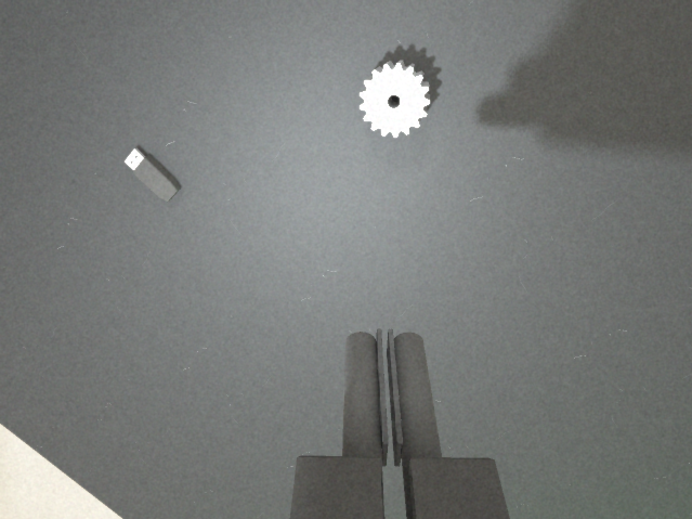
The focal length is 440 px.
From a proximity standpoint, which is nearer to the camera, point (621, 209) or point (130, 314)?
point (621, 209)

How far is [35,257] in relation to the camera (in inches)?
15.02

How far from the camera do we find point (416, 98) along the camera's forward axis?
9.59 inches

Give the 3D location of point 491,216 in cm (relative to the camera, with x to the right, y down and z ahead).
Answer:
(9.7, -2.9, 29.2)

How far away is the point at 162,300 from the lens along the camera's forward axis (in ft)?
1.243

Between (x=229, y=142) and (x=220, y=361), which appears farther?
(x=220, y=361)

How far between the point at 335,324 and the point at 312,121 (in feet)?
0.529

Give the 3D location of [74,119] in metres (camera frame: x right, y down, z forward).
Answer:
(-0.194, -0.100, 0.313)

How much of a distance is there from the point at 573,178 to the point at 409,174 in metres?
0.101

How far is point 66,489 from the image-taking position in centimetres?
188.2

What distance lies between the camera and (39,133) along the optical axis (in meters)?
0.323

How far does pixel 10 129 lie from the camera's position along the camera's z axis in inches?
12.83

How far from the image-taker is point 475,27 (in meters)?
0.243

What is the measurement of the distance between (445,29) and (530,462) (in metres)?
0.360

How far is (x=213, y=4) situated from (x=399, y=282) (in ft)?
0.713

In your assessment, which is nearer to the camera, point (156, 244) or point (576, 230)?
point (576, 230)

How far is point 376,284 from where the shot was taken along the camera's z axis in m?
0.333
